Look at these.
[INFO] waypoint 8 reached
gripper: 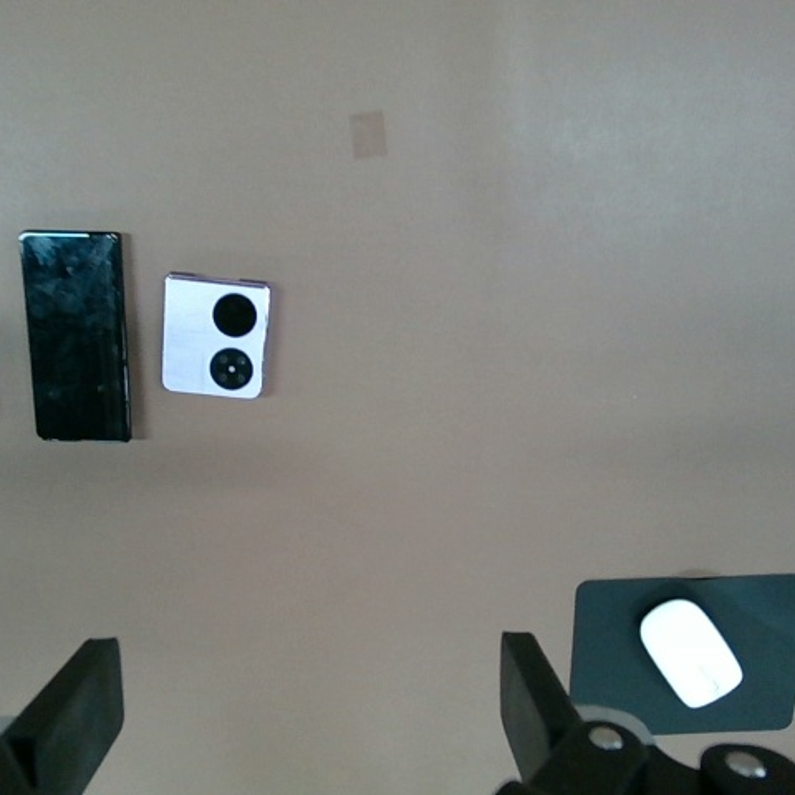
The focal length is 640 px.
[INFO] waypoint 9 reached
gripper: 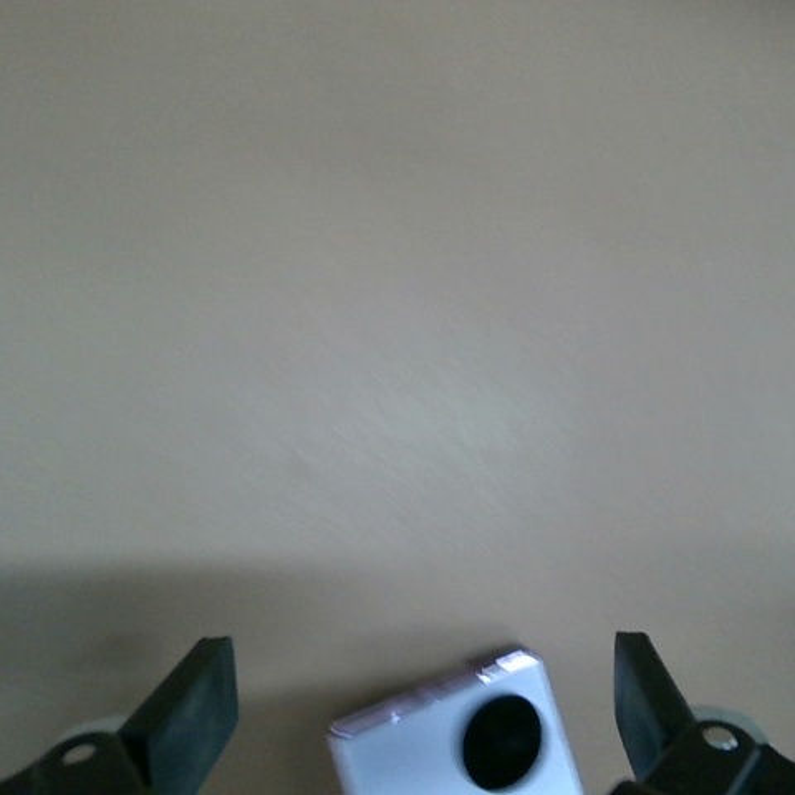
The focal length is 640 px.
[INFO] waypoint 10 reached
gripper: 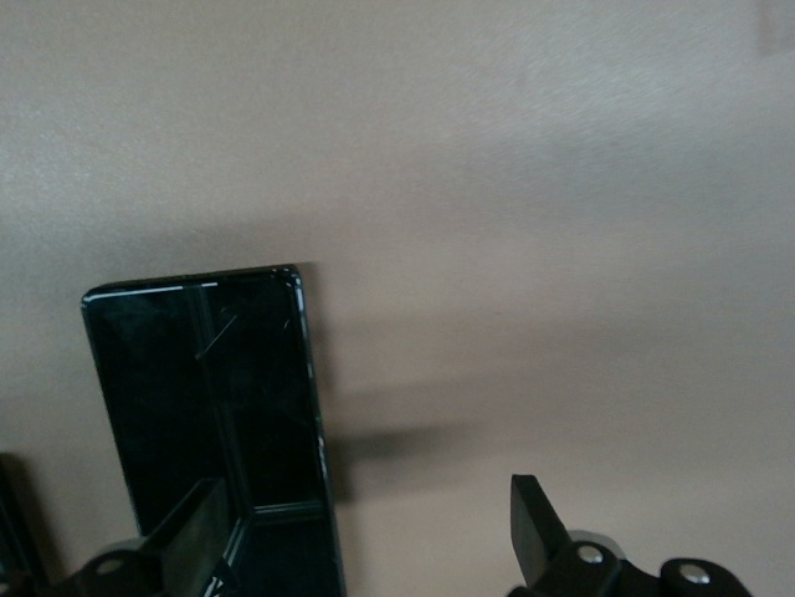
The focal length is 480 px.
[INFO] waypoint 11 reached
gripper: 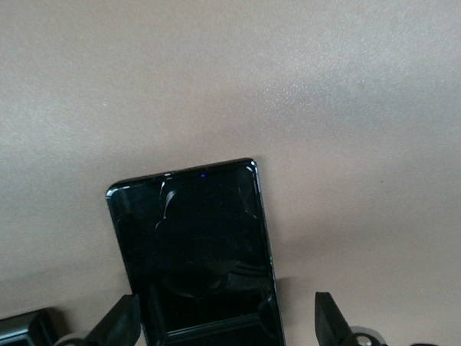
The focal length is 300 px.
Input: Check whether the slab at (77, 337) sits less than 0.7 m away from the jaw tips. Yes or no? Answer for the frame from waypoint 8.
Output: Yes.
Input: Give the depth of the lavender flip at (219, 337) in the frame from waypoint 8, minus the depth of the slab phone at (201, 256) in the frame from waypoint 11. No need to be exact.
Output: 0.33 m.
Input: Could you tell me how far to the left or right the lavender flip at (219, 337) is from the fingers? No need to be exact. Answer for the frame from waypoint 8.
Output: 0.09 m to the left.
